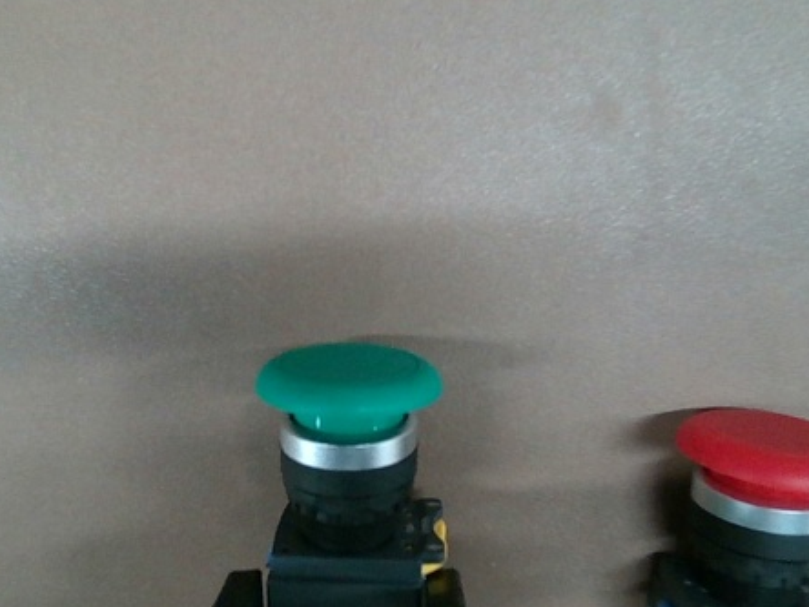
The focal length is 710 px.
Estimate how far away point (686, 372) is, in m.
0.166
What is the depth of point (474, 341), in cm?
16.7
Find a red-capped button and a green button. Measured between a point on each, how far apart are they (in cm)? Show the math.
Red-capped button: pixel (768, 458), depth: about 14.4 cm
Green button: pixel (350, 392), depth: about 13.7 cm
Gap across the image: about 8.6 cm
Depth gap = 14.4 - 13.7 = 0.7 cm
Straight-line distance = sqrt(gap across the image^2 + depth gap^2) = sqrt(8.6^2 + 0.7^2) = 8.6 cm
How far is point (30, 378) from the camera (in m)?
0.174
